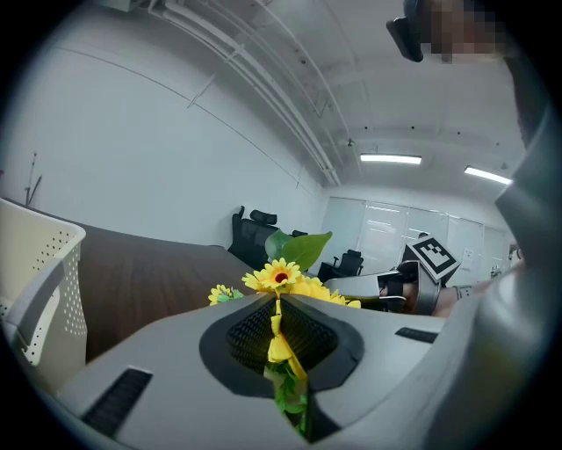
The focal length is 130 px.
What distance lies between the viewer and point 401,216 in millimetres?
2528

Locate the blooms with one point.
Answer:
[279, 276]

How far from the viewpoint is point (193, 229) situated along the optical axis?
149.4 cm

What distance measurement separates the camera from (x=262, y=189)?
2.173 metres

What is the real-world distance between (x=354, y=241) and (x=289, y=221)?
1.783 m

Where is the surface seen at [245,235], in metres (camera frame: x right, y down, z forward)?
(-0.417, 0.130, 1.550)

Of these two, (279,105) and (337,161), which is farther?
(337,161)

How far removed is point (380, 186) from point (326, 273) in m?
2.657

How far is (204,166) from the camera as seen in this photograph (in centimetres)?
143.1

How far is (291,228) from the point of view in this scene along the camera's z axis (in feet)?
9.708

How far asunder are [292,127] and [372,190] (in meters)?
2.586

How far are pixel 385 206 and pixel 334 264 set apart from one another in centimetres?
198.3

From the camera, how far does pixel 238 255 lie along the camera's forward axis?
1.494m

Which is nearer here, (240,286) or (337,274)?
(240,286)

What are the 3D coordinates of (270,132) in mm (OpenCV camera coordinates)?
(-167, -1640, 2059)

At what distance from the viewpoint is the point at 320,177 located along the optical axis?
12.007 ft

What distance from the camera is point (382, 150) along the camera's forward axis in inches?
100.54

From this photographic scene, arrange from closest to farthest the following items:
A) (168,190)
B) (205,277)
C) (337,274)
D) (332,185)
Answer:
(205,277)
(168,190)
(337,274)
(332,185)
